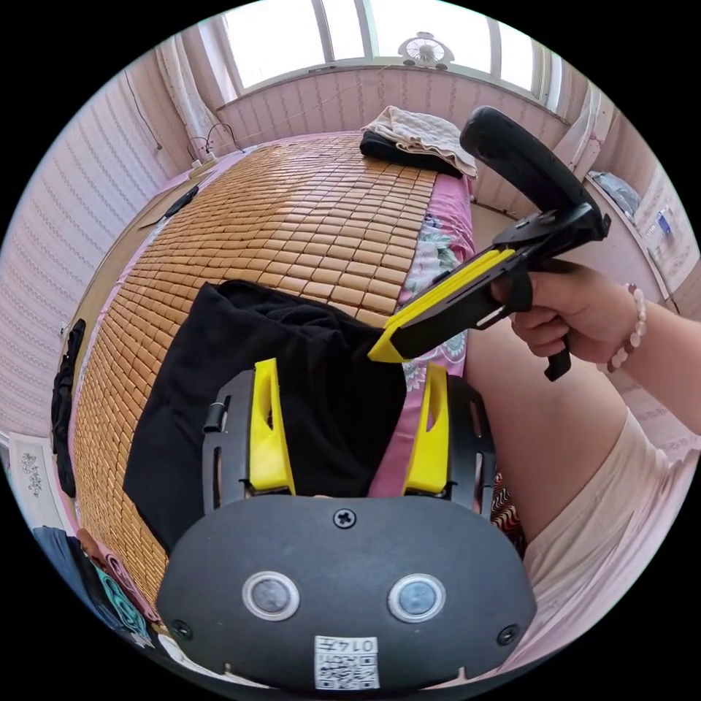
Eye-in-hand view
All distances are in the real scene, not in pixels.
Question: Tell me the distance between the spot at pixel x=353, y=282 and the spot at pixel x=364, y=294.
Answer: 2.2 cm

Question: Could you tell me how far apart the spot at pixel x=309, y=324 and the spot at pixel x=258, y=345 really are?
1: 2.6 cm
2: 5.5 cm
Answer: 2

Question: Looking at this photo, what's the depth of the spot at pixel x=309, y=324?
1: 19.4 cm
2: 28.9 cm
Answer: 1

